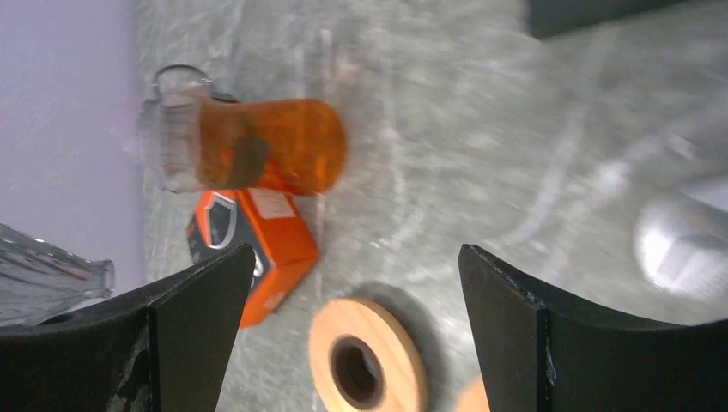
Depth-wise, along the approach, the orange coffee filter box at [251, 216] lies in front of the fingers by 12.6 cm.
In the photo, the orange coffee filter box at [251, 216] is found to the left of the gripper.
